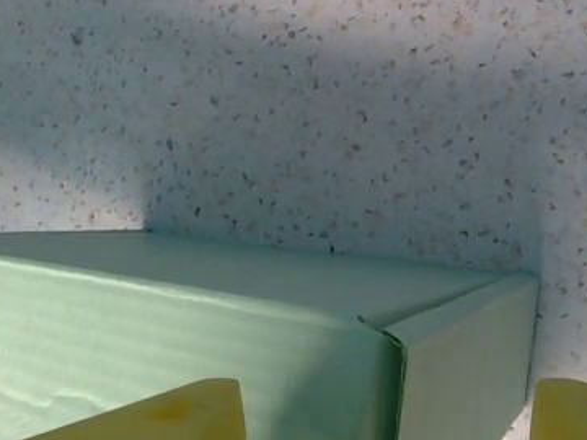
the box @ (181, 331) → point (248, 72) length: 13.7 centimeters
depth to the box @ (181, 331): 12.1 centimeters
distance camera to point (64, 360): 13.6 centimeters
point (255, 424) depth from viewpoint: 11.0 centimeters
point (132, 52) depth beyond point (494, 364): 11.8 centimeters
